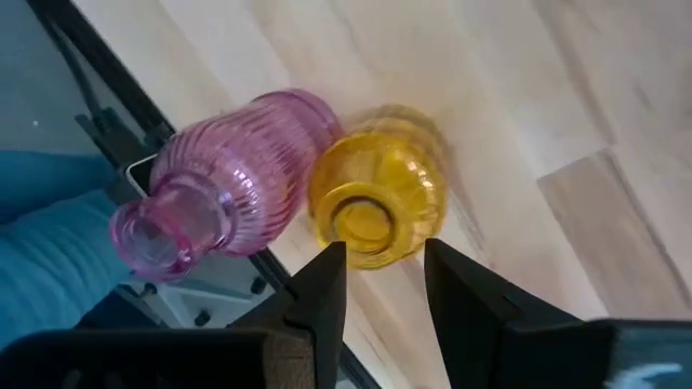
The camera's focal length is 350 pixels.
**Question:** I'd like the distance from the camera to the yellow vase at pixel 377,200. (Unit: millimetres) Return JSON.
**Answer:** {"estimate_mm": 132}

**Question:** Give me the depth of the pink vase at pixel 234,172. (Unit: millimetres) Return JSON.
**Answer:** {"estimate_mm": 140}

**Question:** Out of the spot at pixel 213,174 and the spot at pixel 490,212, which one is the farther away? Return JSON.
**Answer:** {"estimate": "spot at pixel 490,212"}

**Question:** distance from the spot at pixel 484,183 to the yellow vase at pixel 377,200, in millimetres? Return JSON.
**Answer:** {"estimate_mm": 104}

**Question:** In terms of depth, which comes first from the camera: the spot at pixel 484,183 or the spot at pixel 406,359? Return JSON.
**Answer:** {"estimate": "spot at pixel 484,183"}

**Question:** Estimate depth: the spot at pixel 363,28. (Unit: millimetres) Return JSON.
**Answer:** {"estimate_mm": 190}

